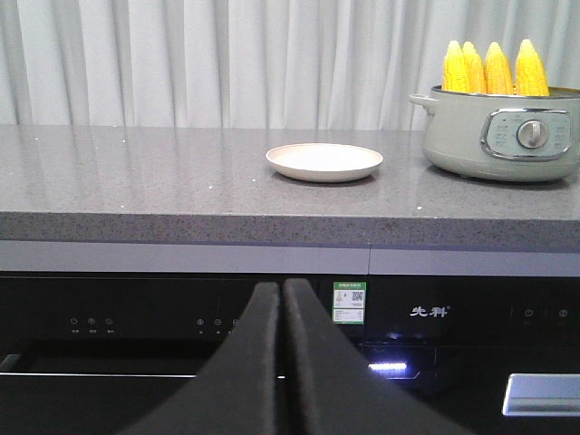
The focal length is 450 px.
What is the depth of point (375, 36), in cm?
109.7
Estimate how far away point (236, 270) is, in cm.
60.3
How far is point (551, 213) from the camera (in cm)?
57.9
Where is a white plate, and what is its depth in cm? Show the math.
Pixel: (345, 156)
Edges: (269, 162), (381, 162)
Span in the image = 381 - 269 = 112 px
Real span ≈ 18.3 cm
Distance from the camera = focal length * real span / span in the image = 450 * 18.3 / 112 = 73.5 cm
